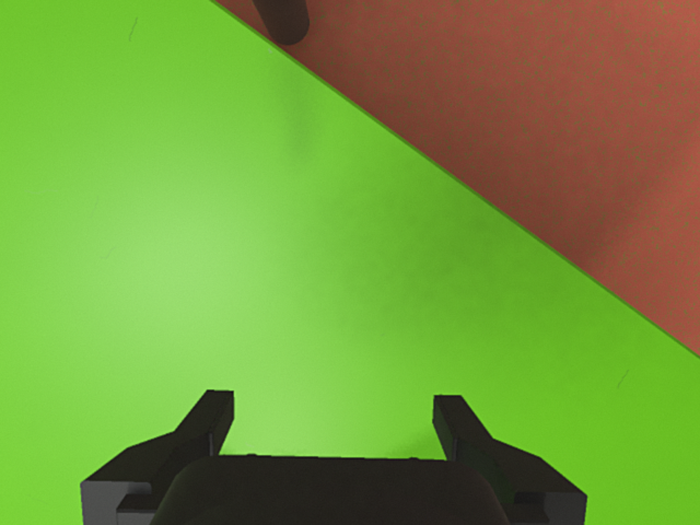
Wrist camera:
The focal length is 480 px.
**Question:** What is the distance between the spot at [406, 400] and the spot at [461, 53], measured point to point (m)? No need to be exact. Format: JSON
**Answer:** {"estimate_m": 0.89}

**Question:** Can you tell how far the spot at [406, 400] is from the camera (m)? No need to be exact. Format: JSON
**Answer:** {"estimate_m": 0.29}

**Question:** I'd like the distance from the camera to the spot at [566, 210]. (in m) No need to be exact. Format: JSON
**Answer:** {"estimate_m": 1.05}

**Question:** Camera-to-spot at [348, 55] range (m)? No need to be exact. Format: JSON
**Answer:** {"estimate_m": 0.99}

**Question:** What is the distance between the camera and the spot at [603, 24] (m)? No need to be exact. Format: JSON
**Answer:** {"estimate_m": 0.99}

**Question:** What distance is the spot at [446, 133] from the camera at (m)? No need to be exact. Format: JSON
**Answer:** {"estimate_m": 1.02}

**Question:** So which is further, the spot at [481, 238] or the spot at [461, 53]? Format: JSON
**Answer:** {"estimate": "spot at [461, 53]"}

